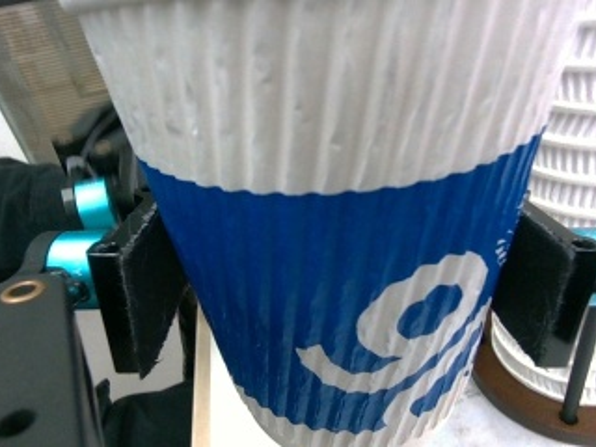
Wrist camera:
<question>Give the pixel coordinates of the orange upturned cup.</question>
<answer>Not found</answer>
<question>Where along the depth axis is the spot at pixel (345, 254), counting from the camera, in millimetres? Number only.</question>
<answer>62</answer>
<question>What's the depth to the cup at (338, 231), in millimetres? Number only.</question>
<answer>60</answer>
